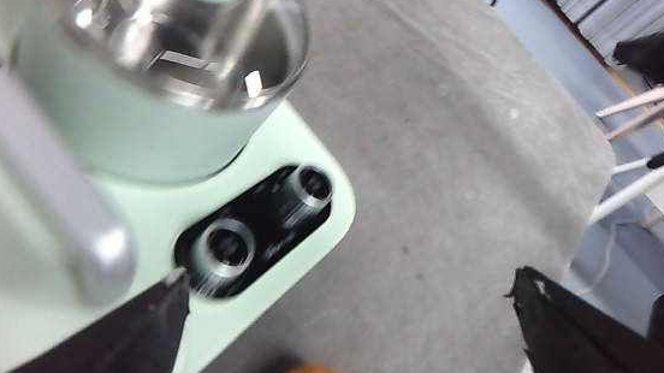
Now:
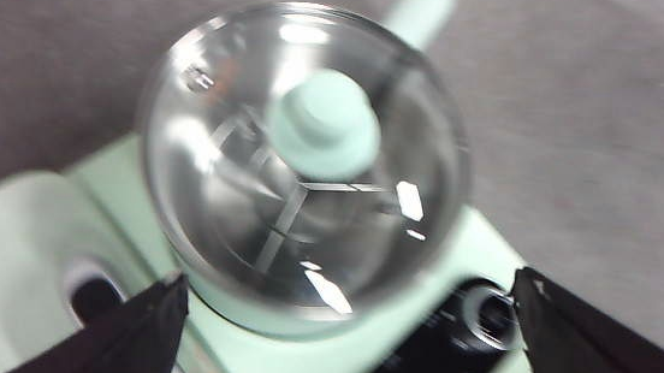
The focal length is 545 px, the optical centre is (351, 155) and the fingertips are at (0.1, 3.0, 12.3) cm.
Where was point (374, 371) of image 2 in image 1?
[209, 214]
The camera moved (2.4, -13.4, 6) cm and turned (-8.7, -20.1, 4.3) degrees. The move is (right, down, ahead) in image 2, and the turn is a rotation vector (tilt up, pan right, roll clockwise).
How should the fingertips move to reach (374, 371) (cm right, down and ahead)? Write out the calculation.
In image 1: (209, 214)
Lens distortion: small
Without the rotation = (209, 214) rotated by (8.7, 20.1, -4.3) degrees = (405, 133)
Parallax in y = 133 - 371 = -238 px
Pixels from centre = 133 - 155 = -22 px
Depth = (focal length × move down - pixels from centre × move ahead) / parallax = (545 × (-13.4) - (-22) × 6) / (-238) = (-7303 - (-132)) / (-238) = -7171 / (-238) = 30.1 cm
Right of the camera = (x - centre x) × depth / focal length = (374 - 351) × 30.1 / 545 = 1.3 cm
Down from the camera = (y - centre y) × depth / focal length = (371 - 155) × 30.1 / 545 = 11.9 cm
Offset = (right, down, depth) - fingertips = (1.3, 11.9, 30.1) - (0.1, 3.0, 12.3) = (1.2, 8.9, 17.8) cm
Would closing now pinch that exact spot? no
